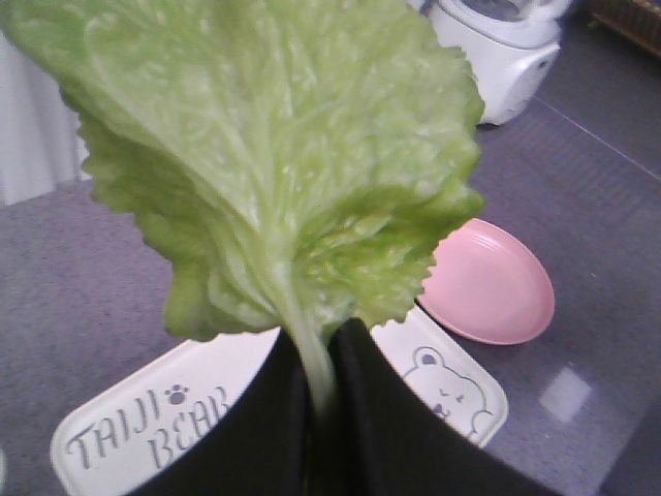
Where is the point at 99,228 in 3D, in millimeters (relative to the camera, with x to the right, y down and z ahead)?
(-261, 3, 615)

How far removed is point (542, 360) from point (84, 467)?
0.50m

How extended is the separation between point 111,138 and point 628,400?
2.209 ft

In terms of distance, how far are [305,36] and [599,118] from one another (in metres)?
1.12

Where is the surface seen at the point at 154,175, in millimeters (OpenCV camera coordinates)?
(-34, -11, 107)

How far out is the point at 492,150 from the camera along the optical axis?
35.39 inches

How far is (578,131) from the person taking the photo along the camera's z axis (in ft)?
3.28

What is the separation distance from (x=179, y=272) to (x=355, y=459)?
2.35 inches

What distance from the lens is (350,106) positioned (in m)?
0.11

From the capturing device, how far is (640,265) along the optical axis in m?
0.77

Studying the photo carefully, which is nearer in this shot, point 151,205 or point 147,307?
point 151,205

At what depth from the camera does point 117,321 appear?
21.09 inches

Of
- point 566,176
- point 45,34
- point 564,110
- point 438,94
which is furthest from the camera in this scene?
point 564,110

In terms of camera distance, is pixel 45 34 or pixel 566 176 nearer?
pixel 45 34

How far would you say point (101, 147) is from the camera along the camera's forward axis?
0.361ft

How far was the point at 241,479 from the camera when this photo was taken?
6.1 centimetres

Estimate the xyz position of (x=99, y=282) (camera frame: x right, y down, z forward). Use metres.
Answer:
(-0.240, 0.062, 0.564)

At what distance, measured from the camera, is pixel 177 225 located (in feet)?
0.37

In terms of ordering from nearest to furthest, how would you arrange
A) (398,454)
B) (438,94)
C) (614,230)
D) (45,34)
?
(398,454), (45,34), (438,94), (614,230)

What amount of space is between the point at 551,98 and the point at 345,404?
1127mm

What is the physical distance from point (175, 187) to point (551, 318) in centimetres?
60.9

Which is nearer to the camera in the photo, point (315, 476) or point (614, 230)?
point (315, 476)

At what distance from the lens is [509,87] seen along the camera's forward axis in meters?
0.84
